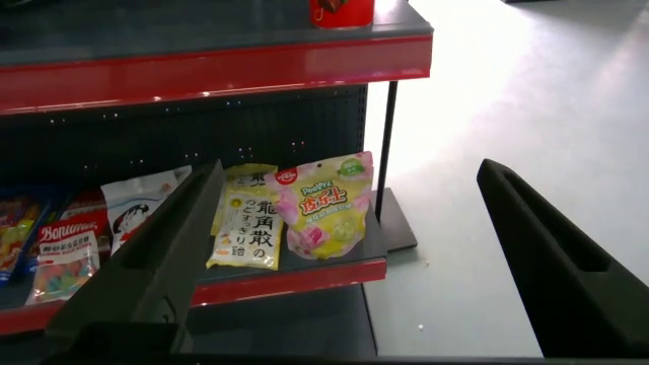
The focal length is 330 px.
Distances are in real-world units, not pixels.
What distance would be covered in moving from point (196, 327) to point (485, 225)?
105.9cm

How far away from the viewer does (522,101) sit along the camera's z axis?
181.3cm

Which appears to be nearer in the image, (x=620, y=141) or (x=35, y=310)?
(x=35, y=310)

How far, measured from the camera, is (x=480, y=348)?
3.203 ft

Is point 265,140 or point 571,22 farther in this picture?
point 571,22

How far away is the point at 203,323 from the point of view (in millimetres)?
912

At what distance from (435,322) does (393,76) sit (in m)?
0.918

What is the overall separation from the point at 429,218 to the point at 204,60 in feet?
3.775

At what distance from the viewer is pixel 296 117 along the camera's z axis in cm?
73.6

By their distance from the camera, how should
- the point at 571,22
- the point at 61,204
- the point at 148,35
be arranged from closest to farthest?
1. the point at 148,35
2. the point at 61,204
3. the point at 571,22

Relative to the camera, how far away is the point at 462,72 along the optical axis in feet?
6.528

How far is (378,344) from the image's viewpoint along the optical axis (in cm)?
98.0

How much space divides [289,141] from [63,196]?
20.23 inches

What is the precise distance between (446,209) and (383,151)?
1.511 feet

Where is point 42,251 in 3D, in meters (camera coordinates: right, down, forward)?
(-0.520, 0.126, 0.610)

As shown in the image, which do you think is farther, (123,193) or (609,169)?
(609,169)

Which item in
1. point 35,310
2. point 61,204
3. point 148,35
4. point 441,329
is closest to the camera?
point 148,35

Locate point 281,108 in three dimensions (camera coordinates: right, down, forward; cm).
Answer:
(-9.3, -16.0, 71.5)

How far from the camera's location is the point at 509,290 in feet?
3.593

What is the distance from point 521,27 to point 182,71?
110.89 inches

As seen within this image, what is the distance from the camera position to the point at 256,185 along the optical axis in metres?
0.730

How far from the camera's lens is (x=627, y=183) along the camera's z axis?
4.684ft

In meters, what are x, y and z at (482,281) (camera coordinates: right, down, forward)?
(0.529, 0.329, 1.117)
